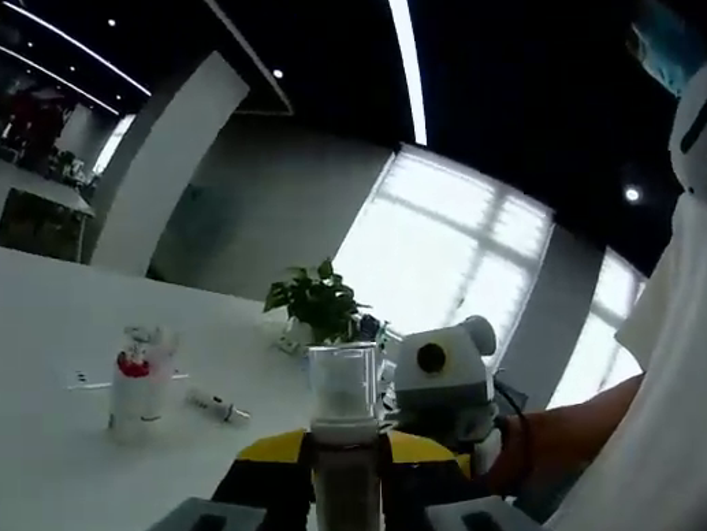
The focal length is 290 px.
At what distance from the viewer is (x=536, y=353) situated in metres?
2.015

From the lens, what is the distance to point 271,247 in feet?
9.184

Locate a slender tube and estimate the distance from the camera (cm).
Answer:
(219, 408), 42.9 cm

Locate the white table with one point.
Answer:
(14, 364)

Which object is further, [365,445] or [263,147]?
[263,147]

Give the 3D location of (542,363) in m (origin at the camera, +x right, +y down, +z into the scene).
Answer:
(1.628, 0.774, 1.980)

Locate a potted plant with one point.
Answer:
(316,303)

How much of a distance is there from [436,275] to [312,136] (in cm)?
203.2

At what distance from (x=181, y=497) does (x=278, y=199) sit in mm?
2924

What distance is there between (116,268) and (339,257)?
7.096ft

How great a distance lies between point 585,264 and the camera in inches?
80.99

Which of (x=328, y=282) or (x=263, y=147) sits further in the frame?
(x=263, y=147)

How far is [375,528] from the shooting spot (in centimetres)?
8.7

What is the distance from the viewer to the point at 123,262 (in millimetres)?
2085

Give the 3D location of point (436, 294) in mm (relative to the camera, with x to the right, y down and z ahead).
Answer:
(719, 242, 2409)

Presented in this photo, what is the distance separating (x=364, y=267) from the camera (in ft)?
8.540

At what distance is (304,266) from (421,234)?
3.678 ft

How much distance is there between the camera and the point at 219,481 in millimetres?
281

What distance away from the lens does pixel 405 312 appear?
95.80 inches

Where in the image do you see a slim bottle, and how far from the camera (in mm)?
[346,468], 91 mm

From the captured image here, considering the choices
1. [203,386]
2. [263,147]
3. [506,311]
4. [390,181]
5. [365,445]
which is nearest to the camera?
[365,445]
